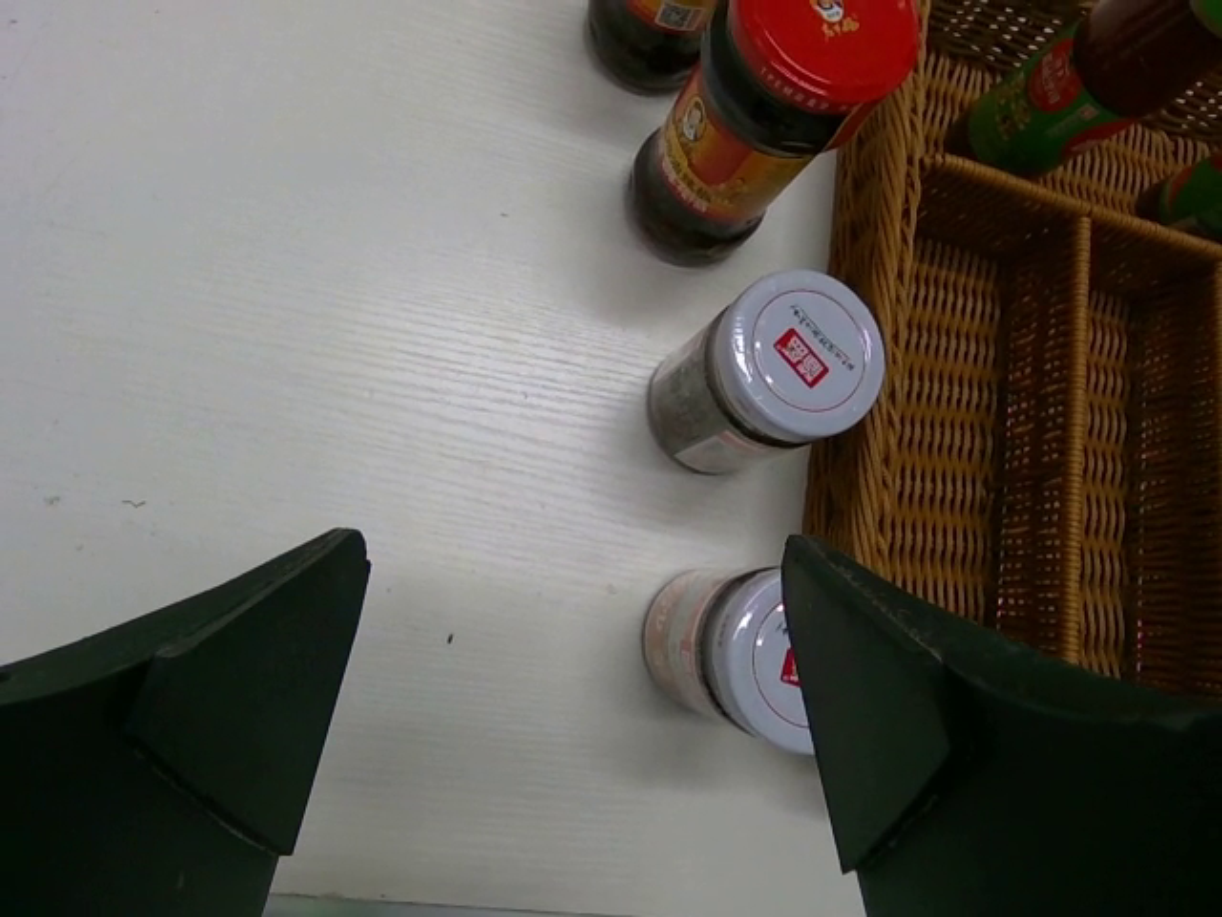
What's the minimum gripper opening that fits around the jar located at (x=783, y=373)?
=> Best guess: 2 in.
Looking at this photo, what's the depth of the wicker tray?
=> About 14 in from the camera.
